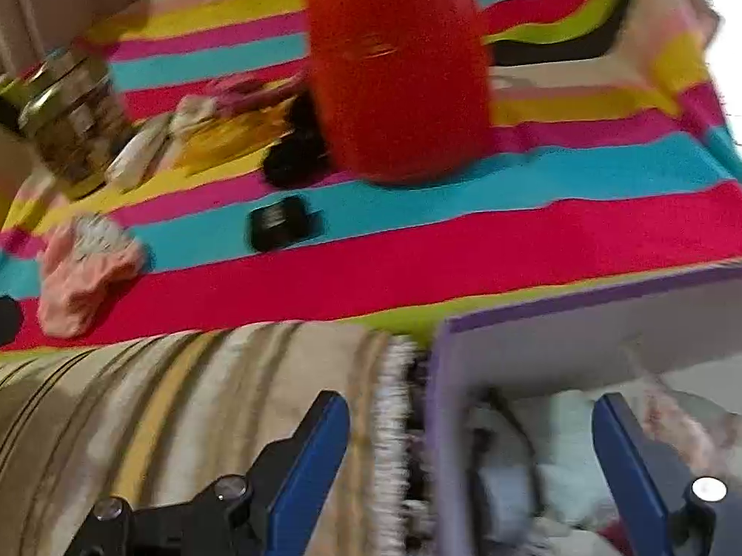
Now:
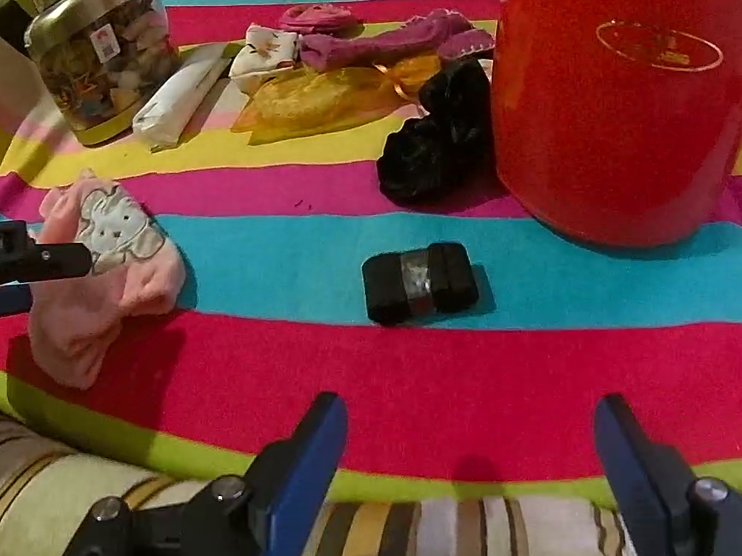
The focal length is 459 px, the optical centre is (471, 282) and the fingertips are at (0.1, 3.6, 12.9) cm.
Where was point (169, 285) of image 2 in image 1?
[135, 258]
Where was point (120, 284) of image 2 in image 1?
[103, 265]
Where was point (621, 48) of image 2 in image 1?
[373, 55]
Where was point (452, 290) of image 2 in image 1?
[294, 220]
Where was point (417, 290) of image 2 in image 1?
[274, 224]
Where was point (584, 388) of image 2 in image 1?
[387, 264]
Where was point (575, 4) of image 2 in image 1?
[340, 38]
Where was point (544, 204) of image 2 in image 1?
[359, 165]
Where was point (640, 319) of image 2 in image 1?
[427, 219]
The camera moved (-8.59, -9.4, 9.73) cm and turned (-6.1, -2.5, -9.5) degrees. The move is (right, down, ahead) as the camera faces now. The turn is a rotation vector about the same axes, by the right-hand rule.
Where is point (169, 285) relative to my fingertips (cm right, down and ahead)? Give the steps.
Same point in image 1: (135, 258)
Lens distortion: too large to triangulate
Depth by eye ≈ 19.9 cm
Right of the camera ≈ -15.5 cm
Down from the camera ≈ 0.1 cm
From the fingertips = (right, down, depth) - fingertips = (-15.5, 0.1, 19.9) - (0.1, 3.6, 12.9) = (-15.6, -3.5, 7.0) cm
Between the fingers? no
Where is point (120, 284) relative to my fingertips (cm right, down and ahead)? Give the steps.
Same point in image 1: (103, 265)
Lens distortion: too large to triangulate
Depth by eye ≈ 19.1 cm
Right of the camera ≈ -18.7 cm
Down from the camera ≈ 0.1 cm
From the fingertips = (right, down, depth) - fingertips = (-18.7, 0.1, 19.1) - (0.1, 3.6, 12.9) = (-18.8, -3.5, 6.2) cm
Between the fingers? no
